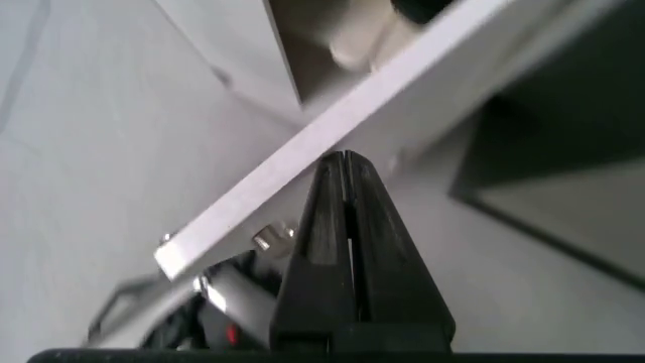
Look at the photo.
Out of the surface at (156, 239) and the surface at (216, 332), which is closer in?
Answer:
The surface at (216, 332).
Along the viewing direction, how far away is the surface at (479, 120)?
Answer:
Approximately 36.7 inches.
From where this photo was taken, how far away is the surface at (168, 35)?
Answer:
Approximately 38.8 inches.
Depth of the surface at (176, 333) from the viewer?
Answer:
Approximately 27.8 inches.
